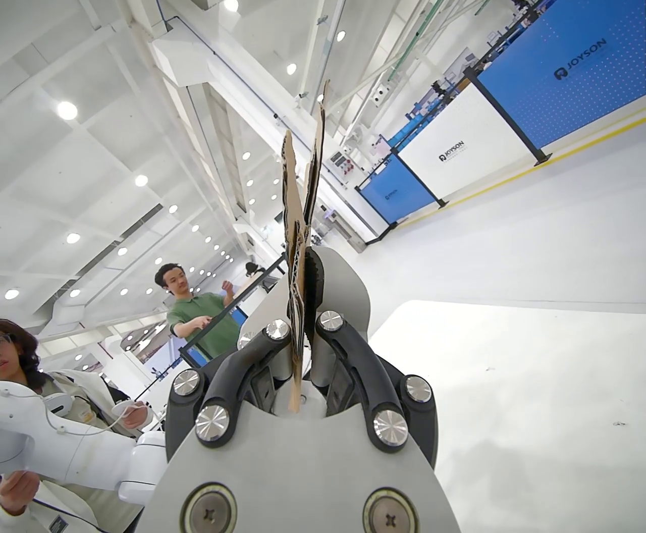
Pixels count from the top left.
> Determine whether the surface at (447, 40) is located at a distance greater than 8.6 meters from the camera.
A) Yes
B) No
B)
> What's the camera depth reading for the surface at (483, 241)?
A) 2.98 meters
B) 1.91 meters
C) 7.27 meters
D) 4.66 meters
B)
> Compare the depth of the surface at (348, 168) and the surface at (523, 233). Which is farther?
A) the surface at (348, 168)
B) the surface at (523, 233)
A)
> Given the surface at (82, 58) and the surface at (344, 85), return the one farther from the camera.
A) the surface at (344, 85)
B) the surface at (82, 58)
A)
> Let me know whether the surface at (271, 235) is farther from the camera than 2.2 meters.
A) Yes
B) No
A)
